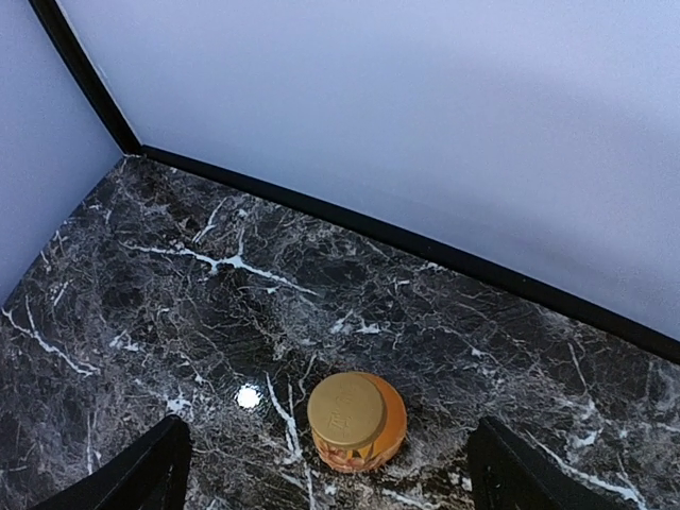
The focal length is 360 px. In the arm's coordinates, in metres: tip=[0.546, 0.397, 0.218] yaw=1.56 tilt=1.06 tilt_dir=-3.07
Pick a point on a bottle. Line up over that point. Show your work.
Bottle: at (355, 408)
Going straight down, the gripper lands at: (362, 458)
Gap right in the picture ≈ -0.001 m
Gap up in the picture ≈ 0.025 m
Picture right, in the arm's axes = (cos(yaw), sin(yaw)) = (cos(1.56), sin(1.56)) = (0.011, 1.000)
Picture up, in the arm's axes = (-sin(yaw), cos(yaw)) = (-1.000, 0.011)
Move = gap right × picture right + gap up × picture up = -0.001 × (0.011, 1.000) + 0.025 × (-1.000, 0.011) = (-0.025, -0.001) m
New position = tip + move = (0.546, 0.397) + (-0.025, -0.001) = (0.521, 0.396) m
Distance to move = √((-0.025)² + (-0.001)²) = 0.025 m
Lined up before the move (within 0.02 m)? 0.025 ≥ 0.02, so no
